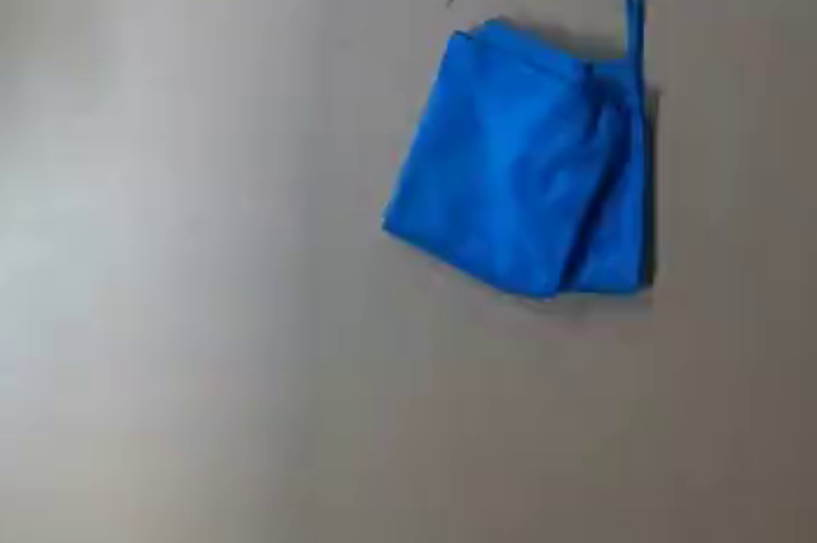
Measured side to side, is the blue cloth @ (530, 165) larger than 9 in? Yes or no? no
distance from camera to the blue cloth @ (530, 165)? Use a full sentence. Looking through the camera, the blue cloth @ (530, 165) is about 54.7 cm away.
